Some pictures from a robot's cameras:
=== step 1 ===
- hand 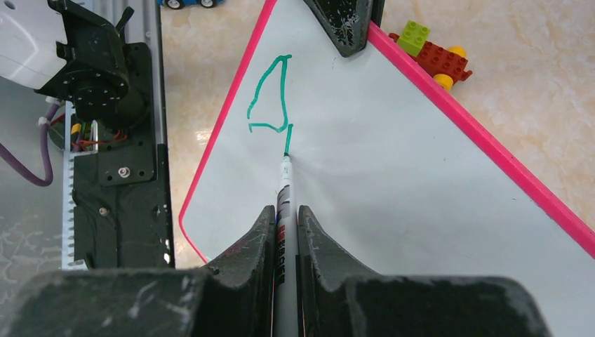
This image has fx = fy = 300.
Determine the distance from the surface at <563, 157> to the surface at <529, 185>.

around 38.7 cm

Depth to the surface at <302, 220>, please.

around 11.7 cm

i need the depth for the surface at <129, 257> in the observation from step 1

around 36.4 cm

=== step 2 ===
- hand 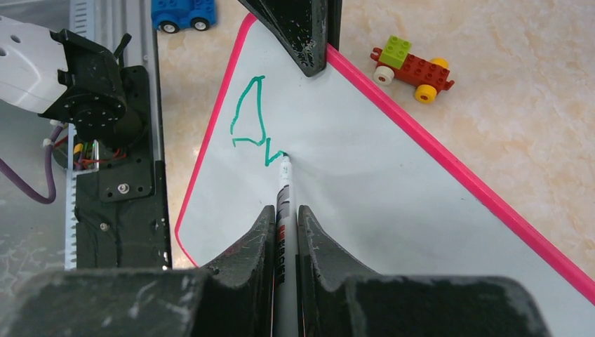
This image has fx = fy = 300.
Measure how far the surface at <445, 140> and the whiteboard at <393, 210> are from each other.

around 31.2 cm

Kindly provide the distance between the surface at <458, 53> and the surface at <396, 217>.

around 40.7 cm

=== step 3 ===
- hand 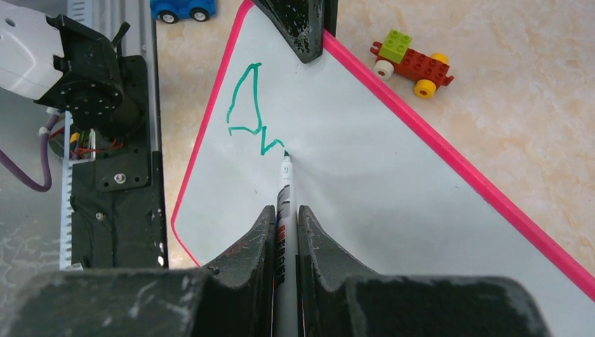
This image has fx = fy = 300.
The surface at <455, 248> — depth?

around 14.5 cm

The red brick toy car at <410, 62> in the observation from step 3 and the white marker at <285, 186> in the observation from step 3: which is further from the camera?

the red brick toy car

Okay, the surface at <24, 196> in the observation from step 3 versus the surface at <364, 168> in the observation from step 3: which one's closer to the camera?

the surface at <364, 168> in the observation from step 3

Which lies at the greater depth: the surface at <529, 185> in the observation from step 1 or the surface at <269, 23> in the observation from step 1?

the surface at <269, 23> in the observation from step 1

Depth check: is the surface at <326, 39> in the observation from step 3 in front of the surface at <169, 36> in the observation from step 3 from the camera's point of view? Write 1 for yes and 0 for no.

1

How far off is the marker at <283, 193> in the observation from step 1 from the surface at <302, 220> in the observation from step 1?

around 3.6 cm

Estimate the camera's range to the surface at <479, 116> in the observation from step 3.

around 42.5 cm

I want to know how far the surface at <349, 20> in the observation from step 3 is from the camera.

around 46.6 cm

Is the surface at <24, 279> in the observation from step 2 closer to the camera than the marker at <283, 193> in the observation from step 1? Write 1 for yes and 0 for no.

0

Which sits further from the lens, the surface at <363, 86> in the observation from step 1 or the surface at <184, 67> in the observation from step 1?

the surface at <184, 67> in the observation from step 1

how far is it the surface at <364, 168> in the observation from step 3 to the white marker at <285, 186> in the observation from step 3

around 4.3 cm

